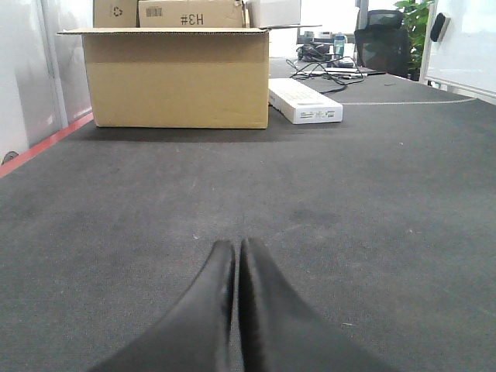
**Question:** What would the box at (174, 77) measure tip to tip (inches)? Number only.
**Answer:** 17.2

**Question:** Tell me the distance from the viewpoint to the box at (174, 77). Give it in inches. Number only.
**Answer:** 36.4

